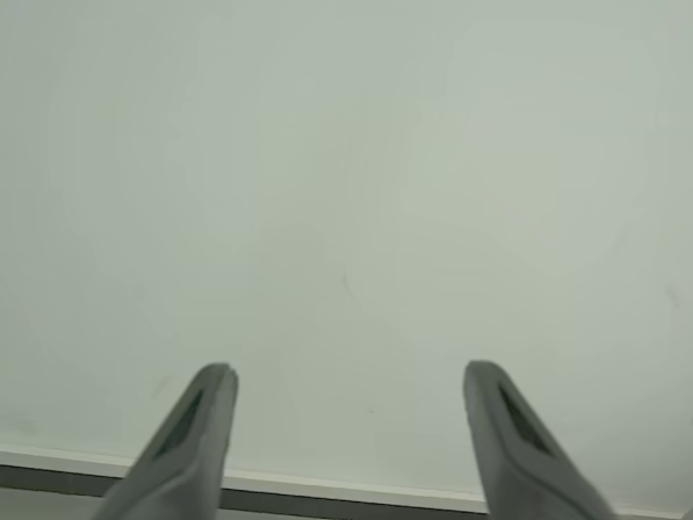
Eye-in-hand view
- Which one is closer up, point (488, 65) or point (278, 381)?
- point (488, 65)
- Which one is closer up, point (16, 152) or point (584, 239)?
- point (16, 152)
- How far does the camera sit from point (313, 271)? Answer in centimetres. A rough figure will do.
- 68 centimetres
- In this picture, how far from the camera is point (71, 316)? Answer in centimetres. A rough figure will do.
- 67 centimetres
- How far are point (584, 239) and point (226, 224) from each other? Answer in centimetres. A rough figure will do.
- 43 centimetres
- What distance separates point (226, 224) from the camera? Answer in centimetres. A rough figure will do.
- 65 centimetres
